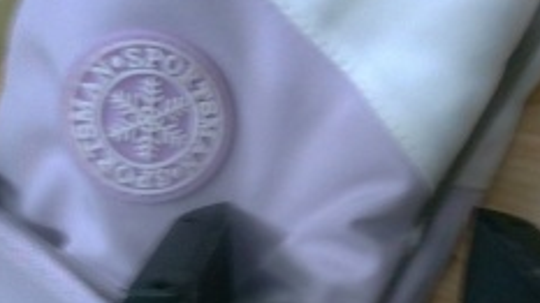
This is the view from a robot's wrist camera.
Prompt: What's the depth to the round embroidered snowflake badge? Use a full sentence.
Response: Relative to the camera, the round embroidered snowflake badge sits at a depth of 9.9 centimeters.

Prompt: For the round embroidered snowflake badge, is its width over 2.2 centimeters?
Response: yes

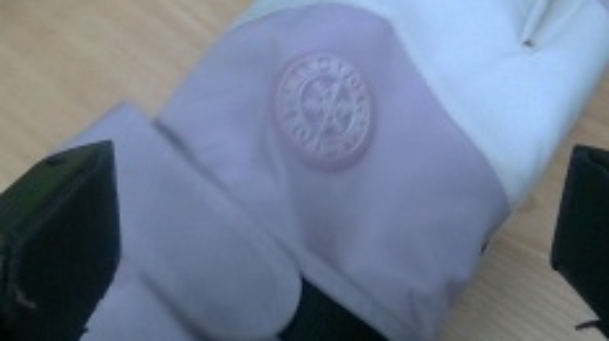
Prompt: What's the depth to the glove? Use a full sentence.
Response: Relative to the camera, the glove sits at a depth of 14.2 centimeters.

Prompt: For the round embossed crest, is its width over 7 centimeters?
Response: no

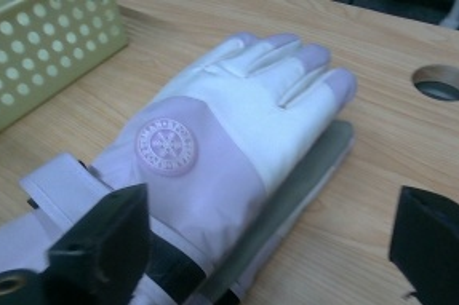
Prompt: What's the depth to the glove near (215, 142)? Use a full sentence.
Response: Relative to the camera, the glove near (215, 142) sits at a depth of 17.3 centimeters.

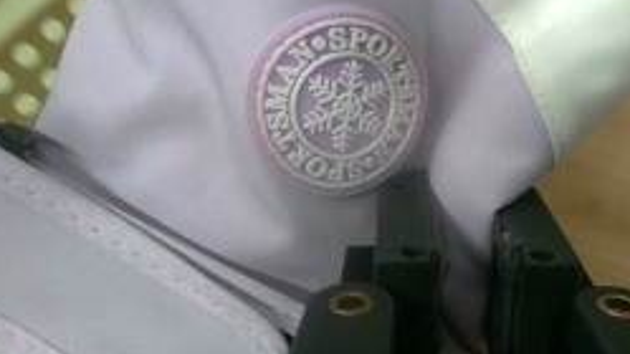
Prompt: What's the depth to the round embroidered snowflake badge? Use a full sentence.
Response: Relative to the camera, the round embroidered snowflake badge sits at a depth of 9.0 centimeters.

